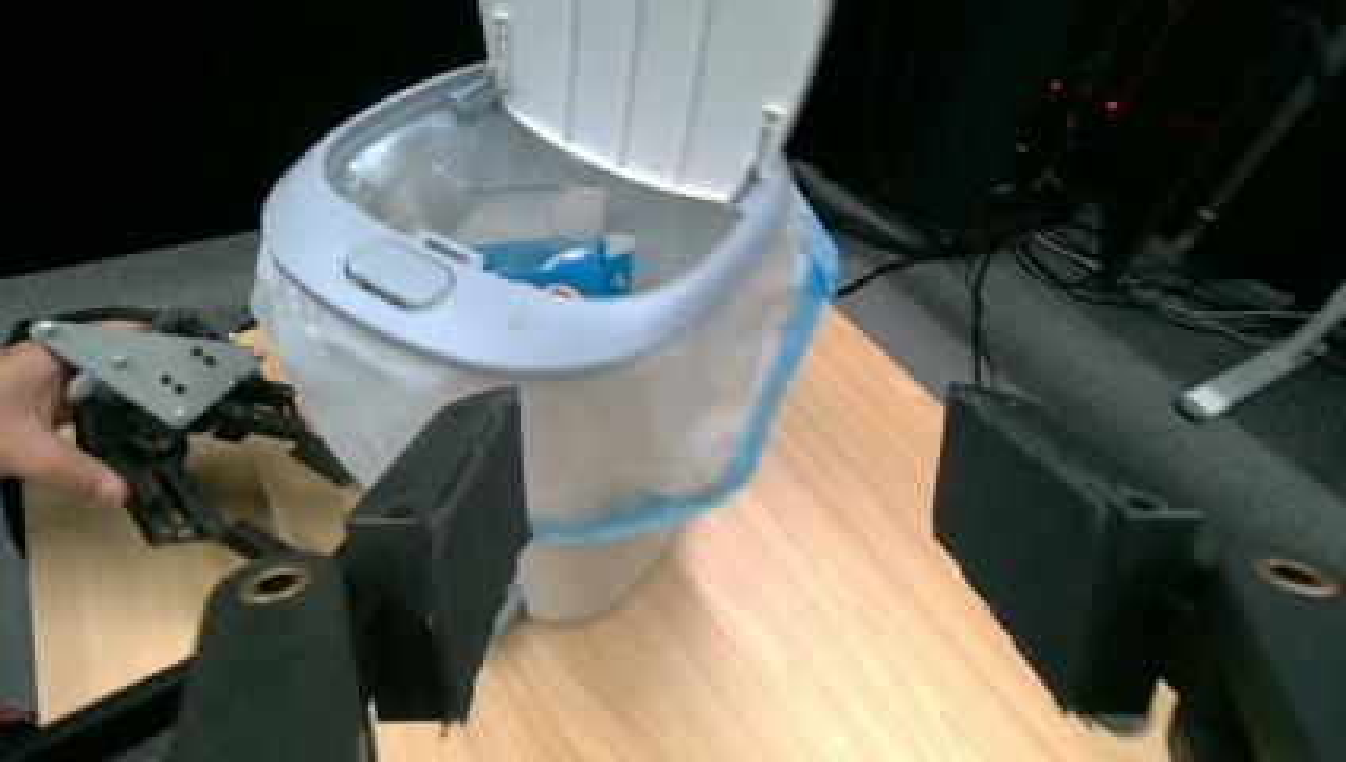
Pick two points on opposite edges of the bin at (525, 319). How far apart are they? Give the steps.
True size ≈ 24.7 cm
Edge pixels: (255, 311), (820, 311)
Size in the image = 820 − 255 = 565 px
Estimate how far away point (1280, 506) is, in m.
1.37
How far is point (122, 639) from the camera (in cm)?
38.2
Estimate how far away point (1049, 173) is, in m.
1.78
